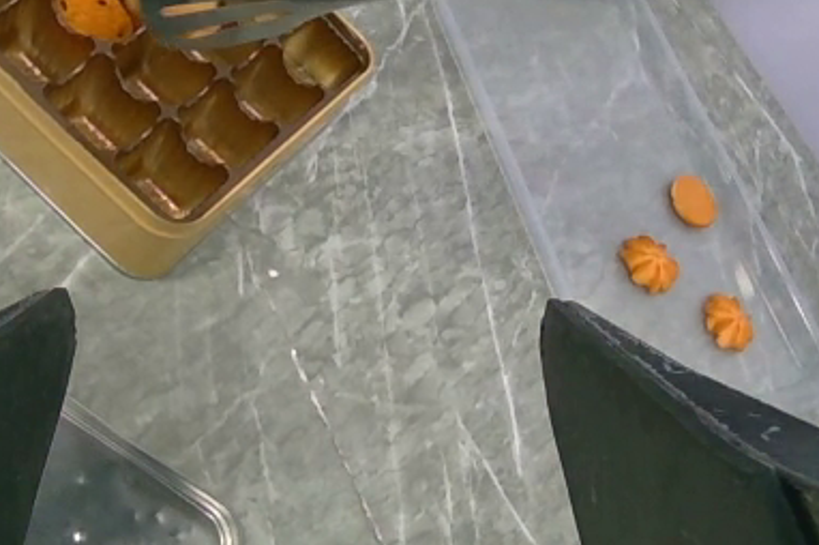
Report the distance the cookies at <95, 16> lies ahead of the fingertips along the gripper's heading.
Approximately 256 millimetres

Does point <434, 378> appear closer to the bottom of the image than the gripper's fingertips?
Yes

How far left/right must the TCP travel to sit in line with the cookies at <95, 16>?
Left: 117 millimetres

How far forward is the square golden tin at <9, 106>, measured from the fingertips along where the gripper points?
Approximately 190 millimetres

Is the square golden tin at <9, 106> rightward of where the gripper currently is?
No

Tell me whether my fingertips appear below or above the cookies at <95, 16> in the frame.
Below

